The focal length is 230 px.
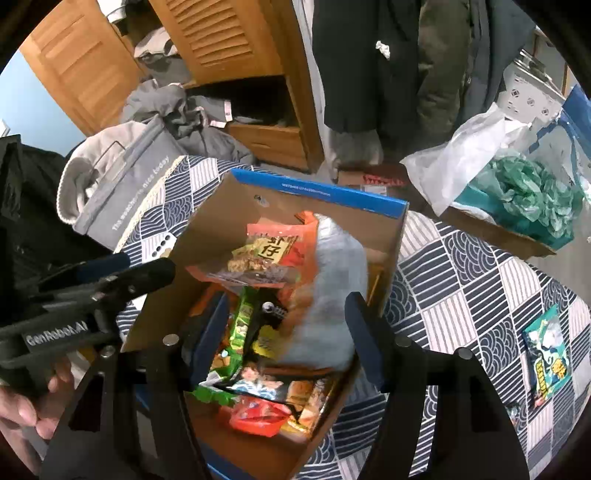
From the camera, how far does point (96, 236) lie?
1.360 ft

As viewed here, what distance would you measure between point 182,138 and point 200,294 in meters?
0.69

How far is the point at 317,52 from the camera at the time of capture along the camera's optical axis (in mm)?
338

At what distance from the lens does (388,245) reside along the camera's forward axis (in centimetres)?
25.9

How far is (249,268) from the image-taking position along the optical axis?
0.26 metres

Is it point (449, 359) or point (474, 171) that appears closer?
point (449, 359)

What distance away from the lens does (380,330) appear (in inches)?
3.17

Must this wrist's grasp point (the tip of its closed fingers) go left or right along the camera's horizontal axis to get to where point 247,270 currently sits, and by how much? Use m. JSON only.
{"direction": "left", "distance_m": 0.045}

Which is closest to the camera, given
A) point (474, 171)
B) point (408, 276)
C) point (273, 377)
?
point (273, 377)

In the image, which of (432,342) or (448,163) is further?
(448,163)

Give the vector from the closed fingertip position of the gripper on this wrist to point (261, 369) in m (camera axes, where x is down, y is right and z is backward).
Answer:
(0.071, -0.022, -0.036)

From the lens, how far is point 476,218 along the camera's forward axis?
31.2 centimetres

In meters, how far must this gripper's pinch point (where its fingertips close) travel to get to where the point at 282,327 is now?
0.07

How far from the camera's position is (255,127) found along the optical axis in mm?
764

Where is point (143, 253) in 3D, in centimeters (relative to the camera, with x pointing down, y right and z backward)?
(3.0, -30.1, -41.4)

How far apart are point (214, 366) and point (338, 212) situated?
21.0cm

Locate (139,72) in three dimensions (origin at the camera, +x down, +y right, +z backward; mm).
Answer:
(-776, -683, -680)

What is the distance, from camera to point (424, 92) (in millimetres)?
280

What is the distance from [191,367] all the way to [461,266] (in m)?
0.31

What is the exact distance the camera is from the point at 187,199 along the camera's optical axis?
45.2 centimetres

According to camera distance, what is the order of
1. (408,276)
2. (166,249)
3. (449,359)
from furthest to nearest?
(166,249) → (408,276) → (449,359)

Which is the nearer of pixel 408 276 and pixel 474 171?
pixel 408 276

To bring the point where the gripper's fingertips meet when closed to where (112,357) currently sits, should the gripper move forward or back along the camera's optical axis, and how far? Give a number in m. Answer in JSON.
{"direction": "back", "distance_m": 0.071}

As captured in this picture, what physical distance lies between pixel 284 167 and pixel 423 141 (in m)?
0.60

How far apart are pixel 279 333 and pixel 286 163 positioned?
764mm

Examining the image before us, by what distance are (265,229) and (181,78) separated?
2.769ft

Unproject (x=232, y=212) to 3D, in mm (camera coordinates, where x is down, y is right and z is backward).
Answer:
(-38, -75, -314)
